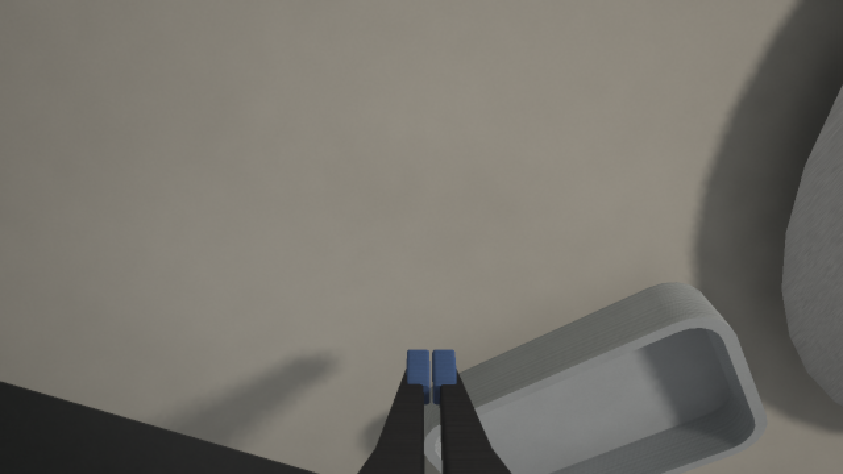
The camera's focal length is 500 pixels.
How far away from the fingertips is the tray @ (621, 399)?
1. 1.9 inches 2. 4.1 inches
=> 2.
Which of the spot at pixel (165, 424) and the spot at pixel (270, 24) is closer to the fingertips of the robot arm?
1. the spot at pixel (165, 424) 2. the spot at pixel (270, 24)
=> 2.
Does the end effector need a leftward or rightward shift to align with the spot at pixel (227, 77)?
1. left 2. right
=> 1.
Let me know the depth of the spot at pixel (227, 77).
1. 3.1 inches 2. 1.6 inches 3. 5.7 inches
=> 3.
